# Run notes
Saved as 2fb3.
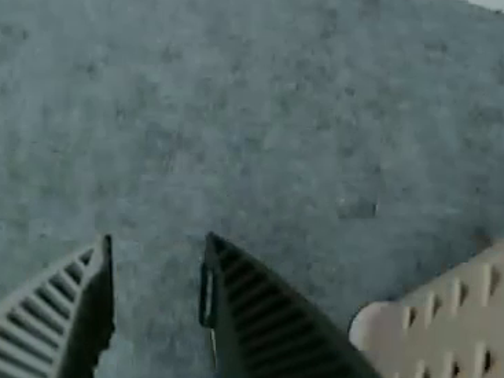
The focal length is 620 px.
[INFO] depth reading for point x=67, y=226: 27 cm
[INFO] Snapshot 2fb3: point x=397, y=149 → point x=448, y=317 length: 13 cm
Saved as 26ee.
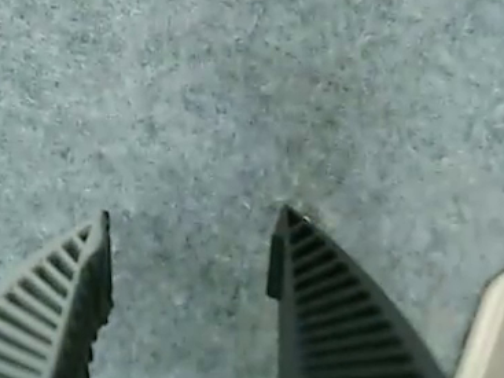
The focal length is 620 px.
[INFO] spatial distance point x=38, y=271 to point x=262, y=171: 10 cm
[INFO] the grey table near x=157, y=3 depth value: 19 cm
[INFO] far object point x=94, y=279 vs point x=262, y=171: point x=262, y=171
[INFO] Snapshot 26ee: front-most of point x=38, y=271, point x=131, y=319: point x=38, y=271
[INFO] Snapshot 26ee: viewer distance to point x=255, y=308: 18 cm
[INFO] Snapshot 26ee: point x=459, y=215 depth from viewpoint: 21 cm
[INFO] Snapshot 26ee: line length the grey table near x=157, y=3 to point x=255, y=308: 10 cm
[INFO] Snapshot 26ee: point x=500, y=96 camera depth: 22 cm
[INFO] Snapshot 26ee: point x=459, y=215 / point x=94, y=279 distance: 14 cm
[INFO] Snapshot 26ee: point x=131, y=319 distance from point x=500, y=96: 15 cm
